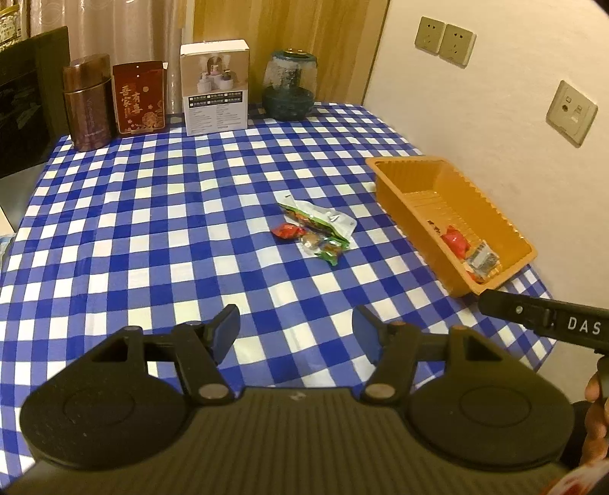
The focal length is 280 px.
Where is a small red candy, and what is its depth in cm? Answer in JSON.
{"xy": [286, 231], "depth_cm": 36.0}
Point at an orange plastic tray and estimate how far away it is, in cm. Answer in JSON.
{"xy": [417, 189], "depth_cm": 49.5}
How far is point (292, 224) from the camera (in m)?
0.37
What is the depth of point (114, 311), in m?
0.26
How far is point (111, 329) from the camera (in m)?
0.24
